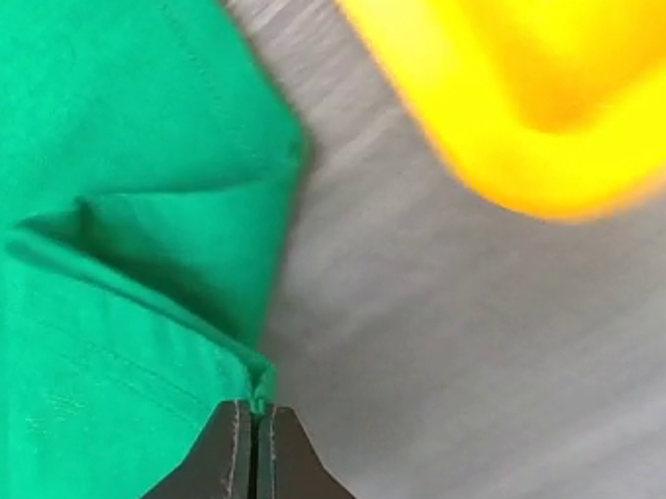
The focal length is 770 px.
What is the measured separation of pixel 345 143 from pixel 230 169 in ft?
0.105

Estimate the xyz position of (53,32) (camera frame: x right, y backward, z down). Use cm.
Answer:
(-8.3, -22.8, -6.4)

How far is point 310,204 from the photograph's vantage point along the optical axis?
0.654 feet

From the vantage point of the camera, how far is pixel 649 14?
0.169 m

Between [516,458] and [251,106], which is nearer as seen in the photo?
[516,458]

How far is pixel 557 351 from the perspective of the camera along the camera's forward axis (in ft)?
0.579

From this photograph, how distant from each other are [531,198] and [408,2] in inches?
1.42

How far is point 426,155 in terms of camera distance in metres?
0.188

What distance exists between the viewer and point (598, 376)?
17.3cm

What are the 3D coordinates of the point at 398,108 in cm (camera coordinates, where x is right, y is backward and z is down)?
(1.5, -19.1, -3.3)

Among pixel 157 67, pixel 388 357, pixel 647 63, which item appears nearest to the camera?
pixel 647 63

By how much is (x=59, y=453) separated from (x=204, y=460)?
0.464 feet

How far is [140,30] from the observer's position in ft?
0.711

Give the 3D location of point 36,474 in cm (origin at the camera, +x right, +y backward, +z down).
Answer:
(-9.4, -23.1, 7.1)

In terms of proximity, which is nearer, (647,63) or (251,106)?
(647,63)

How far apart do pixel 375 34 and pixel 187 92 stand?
96 mm

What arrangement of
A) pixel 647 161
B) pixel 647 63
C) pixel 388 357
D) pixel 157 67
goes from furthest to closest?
pixel 157 67 → pixel 388 357 → pixel 647 63 → pixel 647 161

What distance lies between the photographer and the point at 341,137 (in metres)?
0.196

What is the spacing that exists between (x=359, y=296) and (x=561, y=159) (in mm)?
86

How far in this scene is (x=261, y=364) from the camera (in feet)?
0.660

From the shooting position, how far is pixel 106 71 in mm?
220

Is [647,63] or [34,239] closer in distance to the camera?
[647,63]
